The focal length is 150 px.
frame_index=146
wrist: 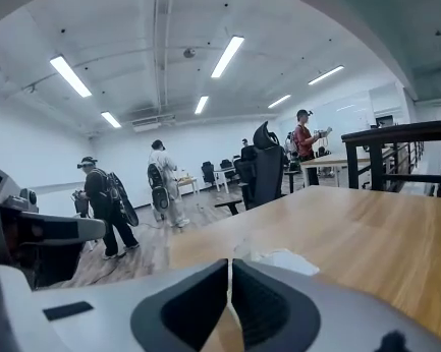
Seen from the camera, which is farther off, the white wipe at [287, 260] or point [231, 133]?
point [231, 133]
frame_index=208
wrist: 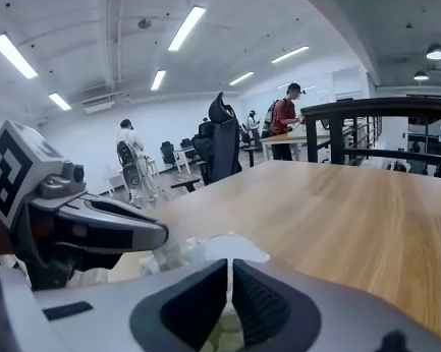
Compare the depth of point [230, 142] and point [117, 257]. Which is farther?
point [230, 142]
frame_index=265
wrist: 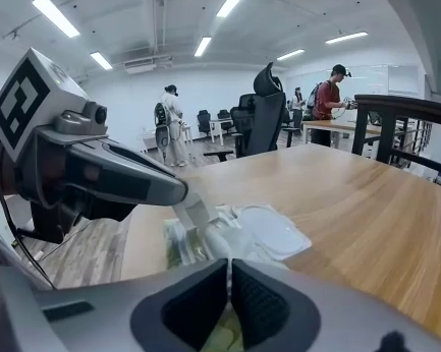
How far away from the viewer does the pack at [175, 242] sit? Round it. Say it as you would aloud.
fourteen centimetres
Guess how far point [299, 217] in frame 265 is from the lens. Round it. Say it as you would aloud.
twenty-four centimetres
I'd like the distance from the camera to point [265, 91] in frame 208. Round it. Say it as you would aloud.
five hundred eighteen centimetres
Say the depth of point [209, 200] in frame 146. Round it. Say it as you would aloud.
four hundred thirty-four centimetres
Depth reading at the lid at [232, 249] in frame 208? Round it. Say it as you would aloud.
nineteen centimetres
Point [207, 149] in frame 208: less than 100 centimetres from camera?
no
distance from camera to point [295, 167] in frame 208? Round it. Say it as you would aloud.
sixty-two centimetres
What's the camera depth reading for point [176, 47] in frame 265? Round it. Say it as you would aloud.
four hundred twenty centimetres
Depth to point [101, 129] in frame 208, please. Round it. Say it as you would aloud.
four hundred twenty-five centimetres
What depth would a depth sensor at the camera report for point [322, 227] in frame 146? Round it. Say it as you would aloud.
thirty-seven centimetres
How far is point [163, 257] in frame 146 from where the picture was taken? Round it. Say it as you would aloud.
one hundred seventy-eight centimetres
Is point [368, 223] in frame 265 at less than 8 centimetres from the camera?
no
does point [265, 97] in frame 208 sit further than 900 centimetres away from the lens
no
